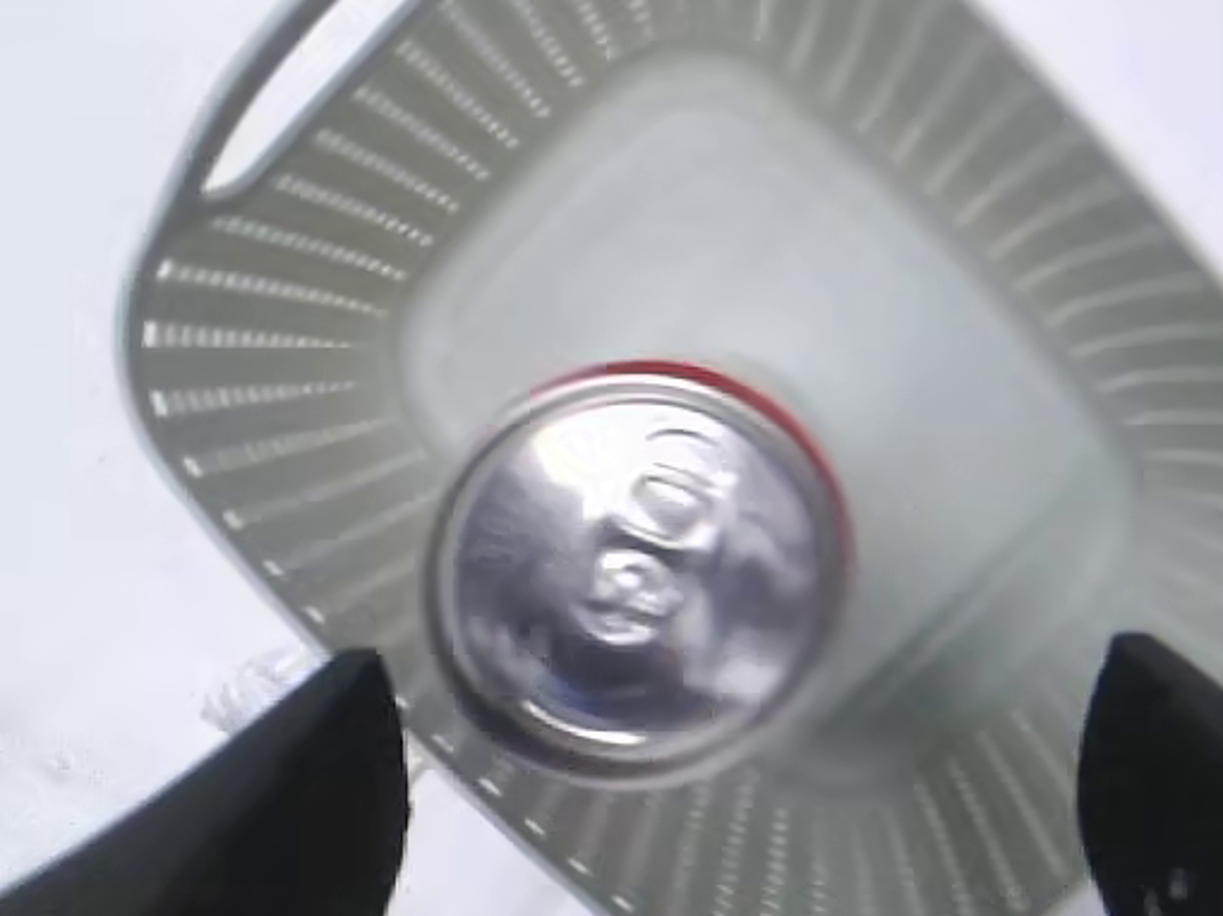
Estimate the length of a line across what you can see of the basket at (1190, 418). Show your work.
True size: about 16.3 cm
Opposite edges: (428, 751), (1066, 107)
Size in pixels = sqrt((1066 - 428)^2 + (751 - 107)^2) = 907 px
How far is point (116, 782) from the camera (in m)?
0.31
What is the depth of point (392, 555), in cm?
26.0
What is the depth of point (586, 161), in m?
0.27
